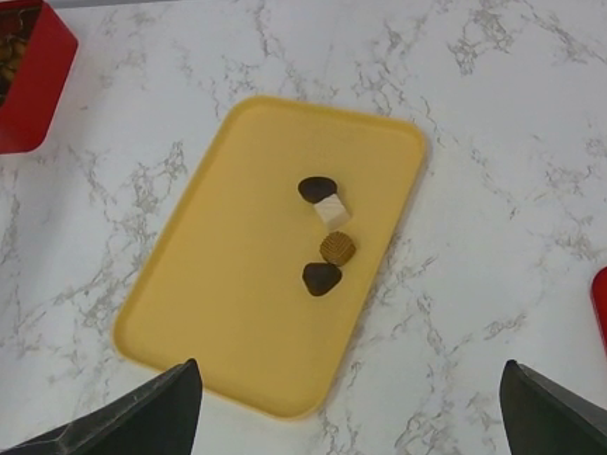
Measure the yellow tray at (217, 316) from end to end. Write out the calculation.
Actual size ≈ 31.0 cm
Edges: (208, 391), (327, 107)
Size in the image = √((327 − 208)² + (391 − 107)²) = 308 px
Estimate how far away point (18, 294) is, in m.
0.56
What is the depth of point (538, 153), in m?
0.51
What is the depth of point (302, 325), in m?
0.48
